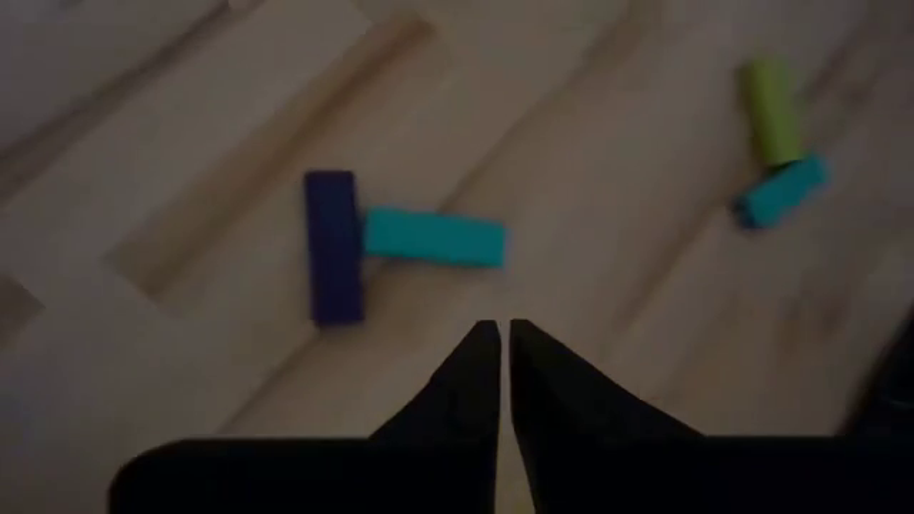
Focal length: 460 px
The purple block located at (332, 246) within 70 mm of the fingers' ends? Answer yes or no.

No

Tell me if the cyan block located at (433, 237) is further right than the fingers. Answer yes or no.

No

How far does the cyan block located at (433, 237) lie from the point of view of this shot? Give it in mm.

240 mm

